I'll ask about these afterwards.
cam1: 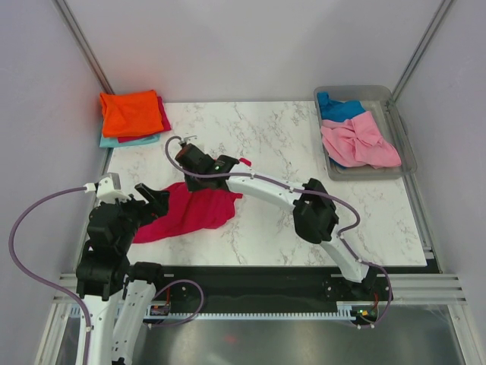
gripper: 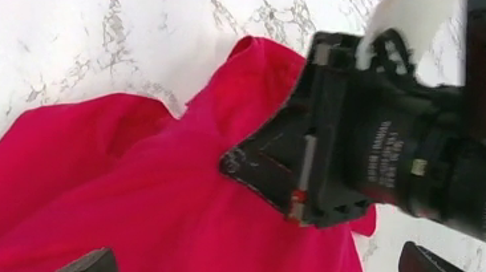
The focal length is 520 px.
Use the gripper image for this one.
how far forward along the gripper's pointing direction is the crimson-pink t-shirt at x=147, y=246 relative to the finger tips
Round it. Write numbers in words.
Twelve centimetres
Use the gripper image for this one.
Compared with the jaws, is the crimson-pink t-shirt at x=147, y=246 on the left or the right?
Left
